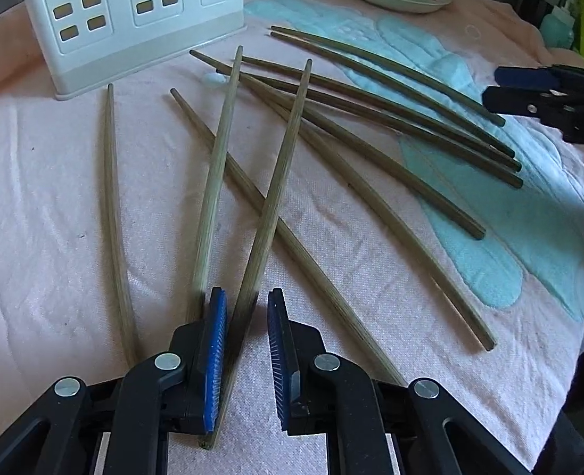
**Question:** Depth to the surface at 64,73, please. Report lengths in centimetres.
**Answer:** 18.0 cm.

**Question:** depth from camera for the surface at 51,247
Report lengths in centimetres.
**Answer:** 13.1 cm.

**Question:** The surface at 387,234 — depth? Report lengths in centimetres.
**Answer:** 15.9 cm.

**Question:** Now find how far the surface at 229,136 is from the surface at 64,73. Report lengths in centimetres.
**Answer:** 14.7 cm.

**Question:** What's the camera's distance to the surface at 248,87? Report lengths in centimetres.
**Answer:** 21.1 cm.

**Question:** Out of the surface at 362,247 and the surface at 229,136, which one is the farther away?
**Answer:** The surface at 229,136.

